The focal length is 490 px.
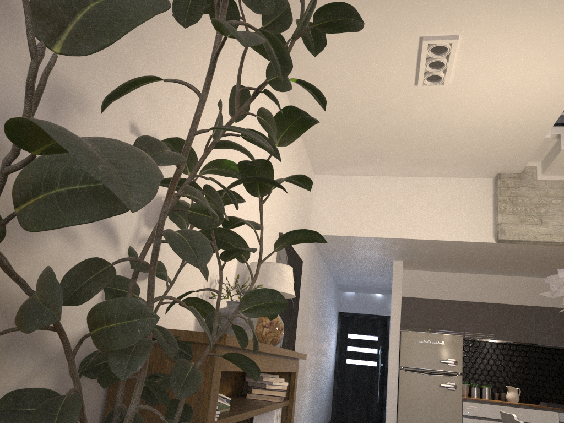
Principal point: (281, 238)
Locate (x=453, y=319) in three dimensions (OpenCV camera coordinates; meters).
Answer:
(2.50, 1.18, 7.12)

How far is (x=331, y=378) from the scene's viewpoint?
9.76 meters

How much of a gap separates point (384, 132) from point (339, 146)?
2.02 ft

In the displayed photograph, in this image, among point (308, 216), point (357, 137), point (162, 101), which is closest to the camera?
point (162, 101)

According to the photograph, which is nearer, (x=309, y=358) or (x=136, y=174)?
(x=136, y=174)

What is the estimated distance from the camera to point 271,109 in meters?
4.07

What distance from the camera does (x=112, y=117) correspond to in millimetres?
1796

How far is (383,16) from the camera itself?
3.48 meters

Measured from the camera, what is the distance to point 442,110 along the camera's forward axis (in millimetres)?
4614

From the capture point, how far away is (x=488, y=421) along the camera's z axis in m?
6.45

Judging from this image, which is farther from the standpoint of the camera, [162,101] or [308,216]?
[308,216]

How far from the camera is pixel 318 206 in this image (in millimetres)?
6363

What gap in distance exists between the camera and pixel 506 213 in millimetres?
5686

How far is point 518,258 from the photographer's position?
20.9 ft

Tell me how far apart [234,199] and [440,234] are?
491 centimetres

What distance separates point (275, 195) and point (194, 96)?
75.1 inches

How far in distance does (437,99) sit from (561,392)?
16.2 ft

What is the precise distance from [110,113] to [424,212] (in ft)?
16.1

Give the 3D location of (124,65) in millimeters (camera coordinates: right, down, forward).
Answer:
(-601, -657, 1857)

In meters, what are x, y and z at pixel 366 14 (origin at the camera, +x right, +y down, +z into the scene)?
(0.60, -1.60, 3.48)

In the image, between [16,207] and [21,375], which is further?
[21,375]

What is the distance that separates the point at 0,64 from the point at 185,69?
1.20m

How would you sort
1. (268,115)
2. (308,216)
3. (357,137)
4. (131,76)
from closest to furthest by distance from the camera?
(268,115), (131,76), (357,137), (308,216)
